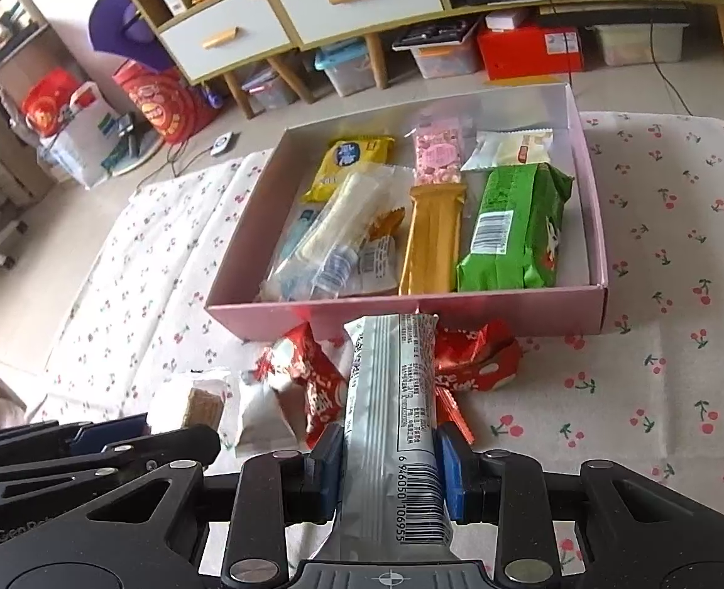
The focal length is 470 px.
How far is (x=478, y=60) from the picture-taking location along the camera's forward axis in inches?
39.44

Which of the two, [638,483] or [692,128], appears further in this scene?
[692,128]

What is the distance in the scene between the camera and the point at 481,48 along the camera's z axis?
3.029 feet

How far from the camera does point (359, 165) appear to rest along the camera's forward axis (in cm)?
36.0

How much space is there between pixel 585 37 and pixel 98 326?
1.086 metres

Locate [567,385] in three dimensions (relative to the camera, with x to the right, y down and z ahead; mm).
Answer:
(110, 48, 231)

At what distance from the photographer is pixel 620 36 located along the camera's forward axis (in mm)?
792

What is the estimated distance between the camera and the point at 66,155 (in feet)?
5.036

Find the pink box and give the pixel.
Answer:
(410, 304)

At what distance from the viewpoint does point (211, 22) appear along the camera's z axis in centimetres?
102.4

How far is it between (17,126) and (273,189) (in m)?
1.854

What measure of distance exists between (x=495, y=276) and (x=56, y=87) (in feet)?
6.053

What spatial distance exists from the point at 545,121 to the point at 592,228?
0.447 feet

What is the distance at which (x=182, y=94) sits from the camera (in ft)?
4.469

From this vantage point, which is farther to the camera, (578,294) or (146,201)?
(146,201)

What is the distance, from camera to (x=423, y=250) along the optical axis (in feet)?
0.960

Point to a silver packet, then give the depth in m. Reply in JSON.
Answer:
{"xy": [395, 421], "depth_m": 0.126}

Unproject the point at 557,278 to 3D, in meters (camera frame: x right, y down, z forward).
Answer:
(0.118, -0.011, 0.267)

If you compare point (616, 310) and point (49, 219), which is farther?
point (49, 219)
